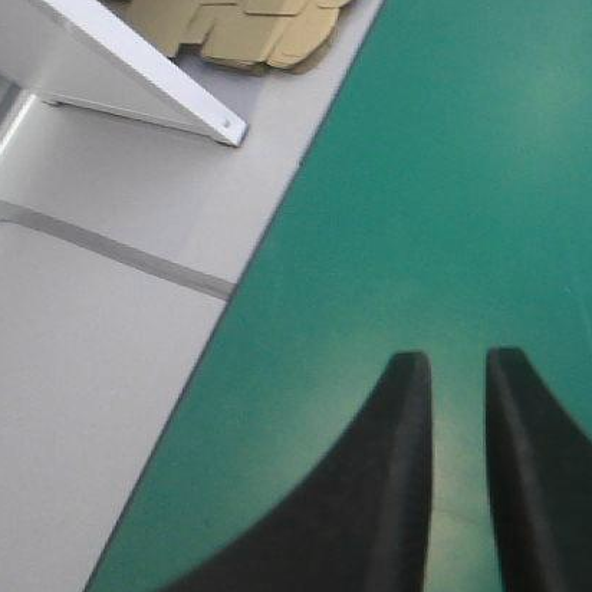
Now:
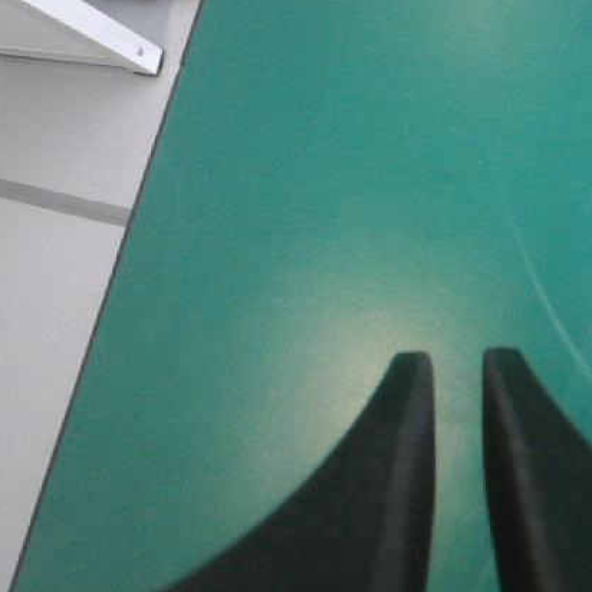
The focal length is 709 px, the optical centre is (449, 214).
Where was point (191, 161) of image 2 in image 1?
[291, 247]
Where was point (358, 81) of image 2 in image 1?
[456, 194]
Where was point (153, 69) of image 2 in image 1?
[235, 141]
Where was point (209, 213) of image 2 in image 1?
[300, 298]
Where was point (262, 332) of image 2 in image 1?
[334, 421]
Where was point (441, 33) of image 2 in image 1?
[540, 162]
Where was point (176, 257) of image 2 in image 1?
[263, 336]
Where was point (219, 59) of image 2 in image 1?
[330, 158]
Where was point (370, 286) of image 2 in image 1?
[444, 391]
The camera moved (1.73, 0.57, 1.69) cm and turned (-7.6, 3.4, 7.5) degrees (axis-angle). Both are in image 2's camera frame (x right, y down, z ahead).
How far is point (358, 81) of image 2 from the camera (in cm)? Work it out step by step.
Same point in image 1: (456, 194)
Lens distortion: small
Without the rotation = (456, 194) rotated by (7.6, -3.4, -7.5) degrees = (405, 101)
Shift in x = 405 − 358 = 47 px
Pixels from centre = 405 − 449 = -44 px
Depth = (focal length × move right − pixels from centre × move ahead) / shift = (709 × 1.73 − (-44) × 1.69) / 47 = (1226.57 − (-74.36)) / 47 = 1300.93 / 47 = 27.7 cm
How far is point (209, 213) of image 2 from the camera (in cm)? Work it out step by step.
Same point in image 1: (300, 298)
Lens distortion: small
Without the rotation = (300, 298) rotated by (7.6, -3.4, -7.5) degrees = (263, 226)
Shift in x = 263 − 209 = 54 px
Pixels from centre = 263 − 449 = -186 px
Depth = (focal length × move right − pixels from centre × move ahead) / shift = (709 × 1.73 − (-186) × 1.69) / 54 = (1226.57 − (-314.34)) / 54 = 1540.91 / 54 = 28.5 cm
